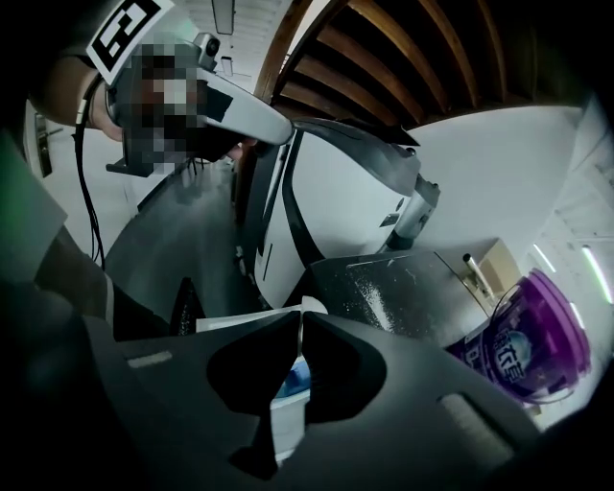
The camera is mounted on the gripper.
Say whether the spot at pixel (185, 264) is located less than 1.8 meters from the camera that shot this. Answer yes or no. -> Yes.
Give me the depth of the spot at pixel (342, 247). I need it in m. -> Approx. 0.450 meters.
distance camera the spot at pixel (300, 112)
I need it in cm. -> Approx. 114.5 centimeters.
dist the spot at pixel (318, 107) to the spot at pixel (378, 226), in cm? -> Approx. 128.9 centimeters.
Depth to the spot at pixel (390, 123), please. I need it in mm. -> Approx. 1083 millimeters.
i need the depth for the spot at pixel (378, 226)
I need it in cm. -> Approx. 44.0 centimeters.
